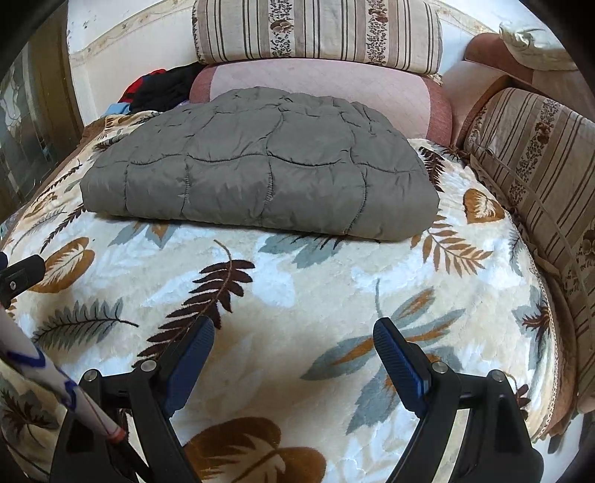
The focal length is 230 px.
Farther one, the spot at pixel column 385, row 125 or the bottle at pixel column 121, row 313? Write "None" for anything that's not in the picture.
None
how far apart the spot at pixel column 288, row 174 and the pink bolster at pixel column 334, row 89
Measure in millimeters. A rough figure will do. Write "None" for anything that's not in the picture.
446
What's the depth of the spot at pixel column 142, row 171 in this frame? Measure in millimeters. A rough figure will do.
228
